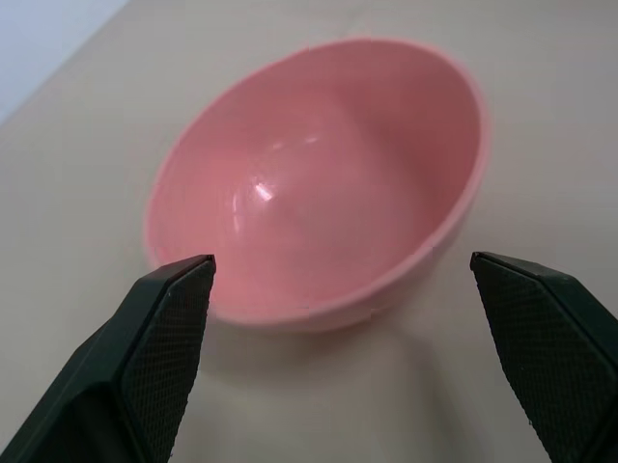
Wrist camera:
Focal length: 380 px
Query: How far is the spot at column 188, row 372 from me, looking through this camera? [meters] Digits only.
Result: 0.079
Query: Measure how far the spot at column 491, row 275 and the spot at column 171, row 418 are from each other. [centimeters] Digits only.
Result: 7.8
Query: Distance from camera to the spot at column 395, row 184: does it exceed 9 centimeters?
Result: yep
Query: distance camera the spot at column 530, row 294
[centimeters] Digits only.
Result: 7.6
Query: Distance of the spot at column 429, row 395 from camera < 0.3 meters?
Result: yep
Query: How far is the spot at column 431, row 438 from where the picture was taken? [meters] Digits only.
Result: 0.120
